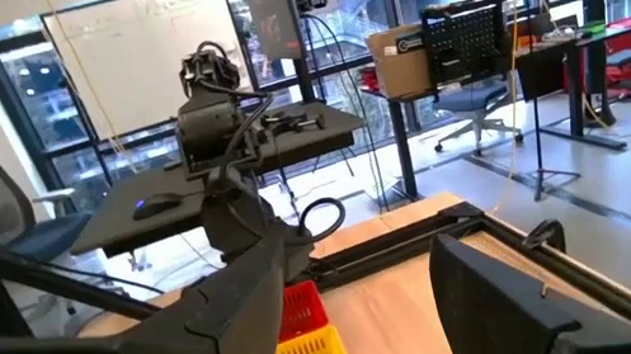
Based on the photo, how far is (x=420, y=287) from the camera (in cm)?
60.7

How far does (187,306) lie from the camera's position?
68 mm

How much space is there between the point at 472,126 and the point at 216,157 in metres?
3.282

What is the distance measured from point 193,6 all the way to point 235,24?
325mm

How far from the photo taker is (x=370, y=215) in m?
2.761

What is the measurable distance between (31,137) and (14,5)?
3.120ft

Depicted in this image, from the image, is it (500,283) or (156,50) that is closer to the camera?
(500,283)

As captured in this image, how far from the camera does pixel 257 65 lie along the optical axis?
3401mm

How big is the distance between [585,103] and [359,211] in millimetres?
1966

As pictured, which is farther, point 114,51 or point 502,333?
point 114,51

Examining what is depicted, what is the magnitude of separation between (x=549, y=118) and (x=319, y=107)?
292.1 cm

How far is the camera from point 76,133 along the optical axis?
327.1 centimetres

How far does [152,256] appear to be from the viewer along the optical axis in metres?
2.949

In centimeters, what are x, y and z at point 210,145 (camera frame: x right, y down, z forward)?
(-11.4, -3.4, 44.7)

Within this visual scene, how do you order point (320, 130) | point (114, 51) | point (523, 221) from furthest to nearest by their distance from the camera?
point (114, 51) → point (523, 221) → point (320, 130)

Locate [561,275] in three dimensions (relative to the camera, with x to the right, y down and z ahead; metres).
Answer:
(0.334, 0.135, 0.545)

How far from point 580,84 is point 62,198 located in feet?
11.884

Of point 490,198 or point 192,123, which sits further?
point 490,198

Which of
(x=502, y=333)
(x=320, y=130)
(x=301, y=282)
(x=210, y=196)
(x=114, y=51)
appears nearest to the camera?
(x=502, y=333)

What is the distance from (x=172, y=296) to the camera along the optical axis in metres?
0.774

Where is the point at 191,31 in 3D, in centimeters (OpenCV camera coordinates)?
(-89.2, -104.7, 296.1)

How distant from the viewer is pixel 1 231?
2.263 metres

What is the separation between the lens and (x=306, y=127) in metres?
1.108
